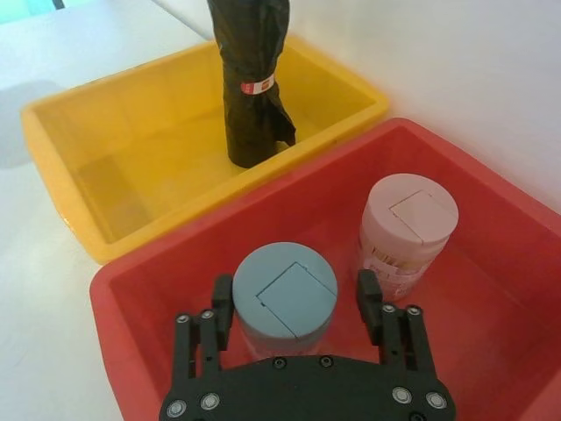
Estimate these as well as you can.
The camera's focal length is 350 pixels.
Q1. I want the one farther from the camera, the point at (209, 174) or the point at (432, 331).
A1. the point at (209, 174)

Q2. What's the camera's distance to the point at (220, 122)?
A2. about 0.354 m

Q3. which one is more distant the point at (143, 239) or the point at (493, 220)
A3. the point at (493, 220)

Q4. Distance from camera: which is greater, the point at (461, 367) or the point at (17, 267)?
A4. the point at (17, 267)

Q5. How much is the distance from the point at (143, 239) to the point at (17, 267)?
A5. about 0.146 m

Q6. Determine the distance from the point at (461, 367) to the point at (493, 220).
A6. about 0.095 m

